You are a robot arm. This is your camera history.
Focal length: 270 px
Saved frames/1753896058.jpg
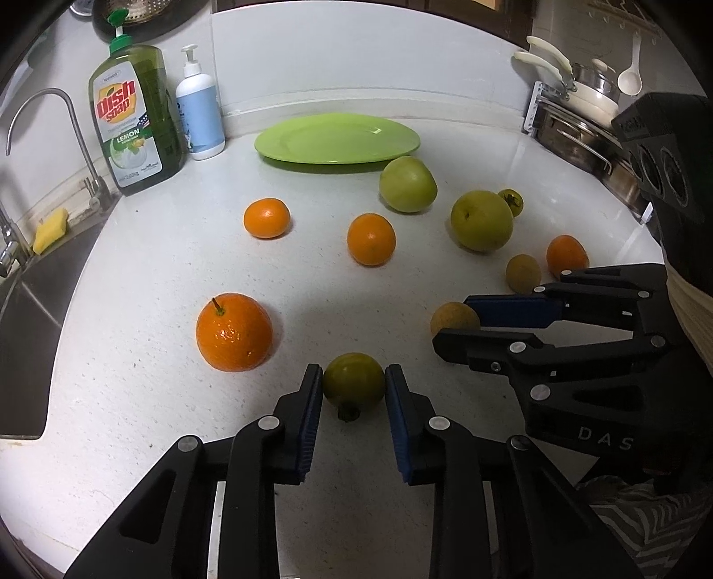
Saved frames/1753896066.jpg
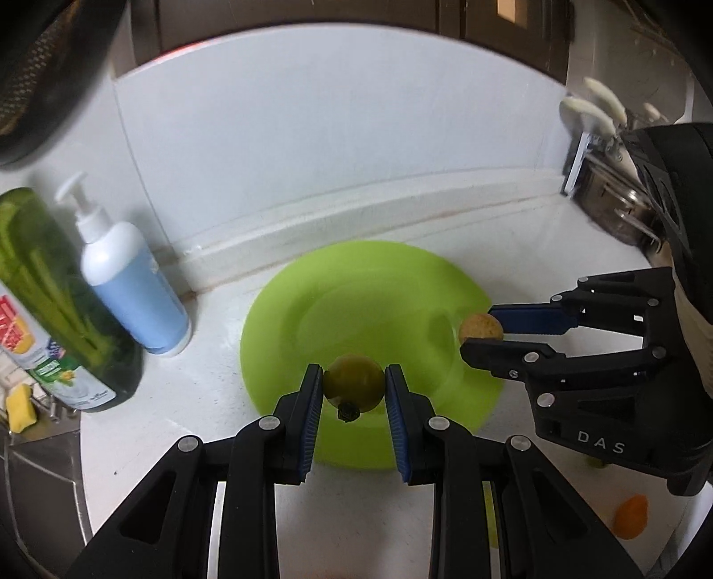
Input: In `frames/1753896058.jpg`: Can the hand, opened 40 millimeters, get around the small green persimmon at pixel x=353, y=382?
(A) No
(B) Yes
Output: (B) Yes
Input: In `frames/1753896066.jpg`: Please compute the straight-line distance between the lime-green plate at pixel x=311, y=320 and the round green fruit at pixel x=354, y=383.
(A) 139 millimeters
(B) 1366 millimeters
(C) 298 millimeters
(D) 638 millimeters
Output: (A) 139 millimeters
